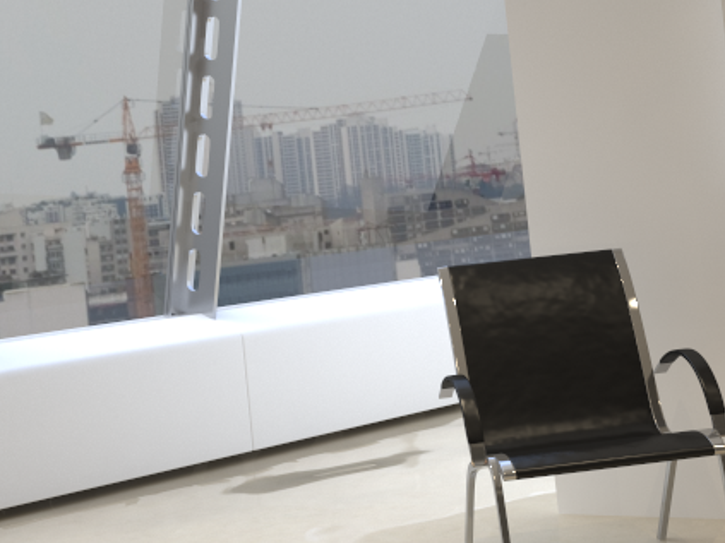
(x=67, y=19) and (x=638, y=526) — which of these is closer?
(x=638, y=526)

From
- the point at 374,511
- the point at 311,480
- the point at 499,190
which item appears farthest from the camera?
the point at 499,190

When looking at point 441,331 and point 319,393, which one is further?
point 441,331

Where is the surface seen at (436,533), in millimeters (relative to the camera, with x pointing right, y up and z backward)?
(263, -925, -5494)

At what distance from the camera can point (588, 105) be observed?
5373 mm

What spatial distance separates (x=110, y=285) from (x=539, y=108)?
2.90 metres

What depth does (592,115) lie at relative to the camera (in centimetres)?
537

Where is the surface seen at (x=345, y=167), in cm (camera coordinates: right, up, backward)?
(-10, 58, -845)

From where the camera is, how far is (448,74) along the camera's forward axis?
882cm

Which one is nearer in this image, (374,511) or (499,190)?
(374,511)

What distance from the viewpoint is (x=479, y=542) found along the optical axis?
5.28m

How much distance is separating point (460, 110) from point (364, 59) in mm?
867

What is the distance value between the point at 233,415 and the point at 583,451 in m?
3.46

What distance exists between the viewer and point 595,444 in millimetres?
4311

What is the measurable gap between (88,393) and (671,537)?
2.95 m

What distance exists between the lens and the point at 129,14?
7.25 meters

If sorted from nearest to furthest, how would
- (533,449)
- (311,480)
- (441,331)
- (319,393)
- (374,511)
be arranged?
1. (533,449)
2. (374,511)
3. (311,480)
4. (319,393)
5. (441,331)

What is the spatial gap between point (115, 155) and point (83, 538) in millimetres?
2080

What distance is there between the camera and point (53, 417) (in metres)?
6.82

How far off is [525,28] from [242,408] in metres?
2.81

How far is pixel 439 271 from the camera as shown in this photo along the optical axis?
5.01 metres

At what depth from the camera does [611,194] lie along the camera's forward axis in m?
5.36

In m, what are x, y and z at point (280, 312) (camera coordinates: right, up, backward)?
(-0.42, -0.21, -7.91)
